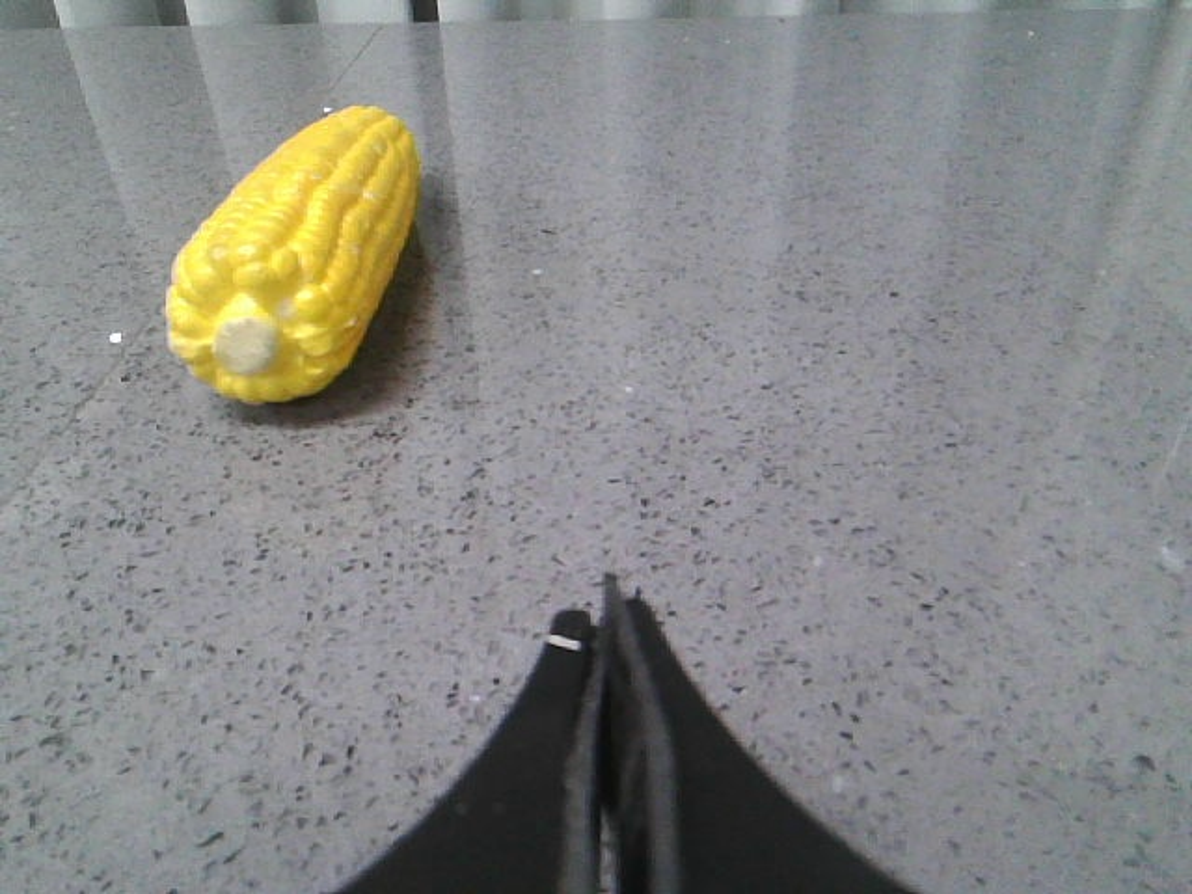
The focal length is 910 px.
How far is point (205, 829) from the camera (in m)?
0.148
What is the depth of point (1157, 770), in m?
0.154
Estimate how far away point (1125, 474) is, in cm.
21.9
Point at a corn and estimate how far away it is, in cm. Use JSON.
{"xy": [297, 250], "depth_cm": 22.3}
